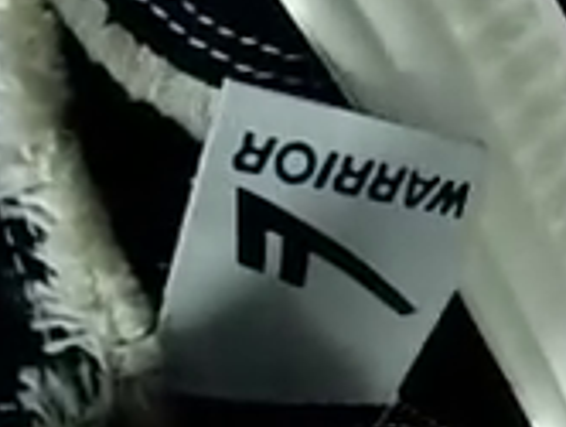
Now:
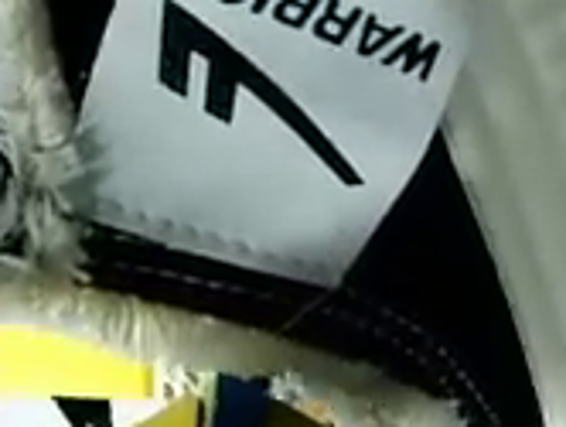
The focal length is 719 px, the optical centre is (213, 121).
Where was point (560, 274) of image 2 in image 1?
out of view
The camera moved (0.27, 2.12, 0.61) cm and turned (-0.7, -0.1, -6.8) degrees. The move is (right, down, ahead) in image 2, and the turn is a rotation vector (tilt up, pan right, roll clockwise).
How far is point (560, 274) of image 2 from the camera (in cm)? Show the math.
Match in image 1: out of view, so can't triangulate
Depth ≈ 8.6 cm
